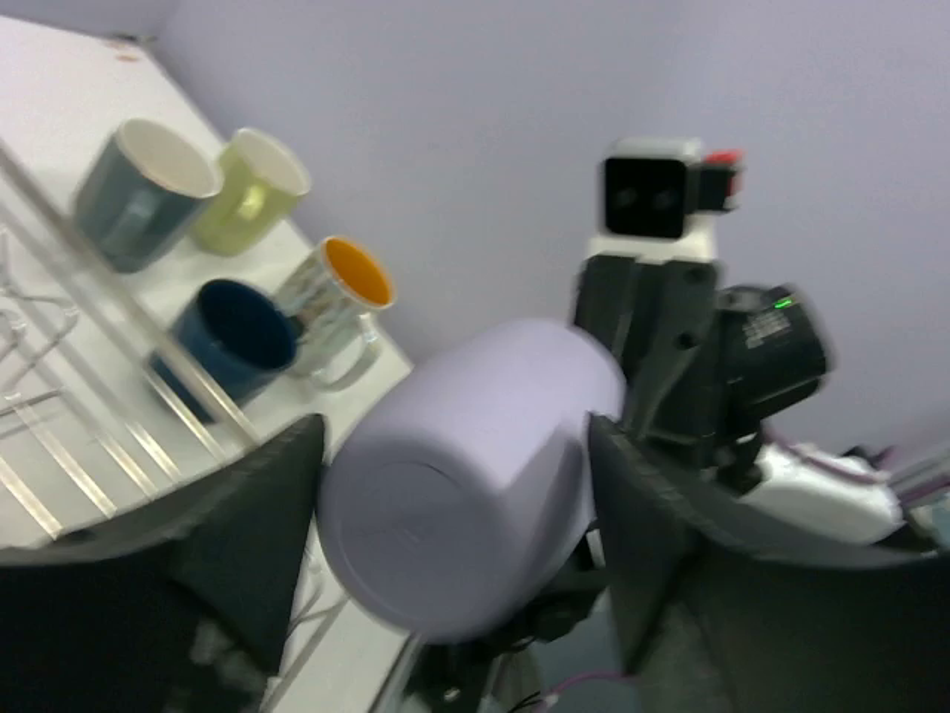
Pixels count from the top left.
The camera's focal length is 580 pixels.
Is the cup less than 10 cm wide from edge to edge? Yes or no?
yes

To be horizontally centred in the wrist-camera photo, does the dark blue mug need to move right or left?
right

Quick one: is the dark blue mug closer to the lens than the cup, or farther?
farther

Which direction, right or left, gets the cup over to the dark blue mug?
left

quick one: in the image, would the dark blue mug go down or up to get to the cup?
down

